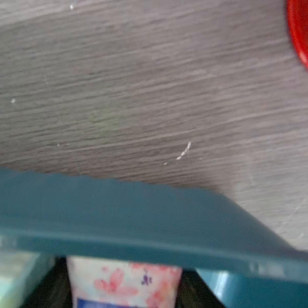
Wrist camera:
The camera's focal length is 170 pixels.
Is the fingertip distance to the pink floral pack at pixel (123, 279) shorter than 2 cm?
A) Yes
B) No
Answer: B
